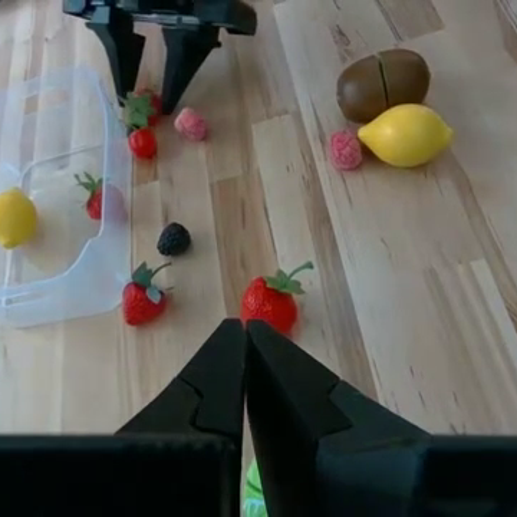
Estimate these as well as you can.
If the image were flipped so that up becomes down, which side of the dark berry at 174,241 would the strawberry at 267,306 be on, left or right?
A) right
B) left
A
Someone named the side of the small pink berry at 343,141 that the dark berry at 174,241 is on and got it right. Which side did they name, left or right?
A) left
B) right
A
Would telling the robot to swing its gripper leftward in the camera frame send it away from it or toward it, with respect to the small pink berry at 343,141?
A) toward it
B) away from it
B
